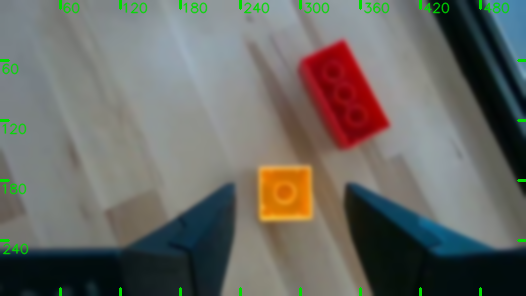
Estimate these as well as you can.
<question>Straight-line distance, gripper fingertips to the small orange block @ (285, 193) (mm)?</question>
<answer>55 millimetres</answer>
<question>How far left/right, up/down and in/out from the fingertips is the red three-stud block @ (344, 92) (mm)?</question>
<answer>Right by 38 millimetres, up by 30 millimetres and forward by 77 millimetres</answer>
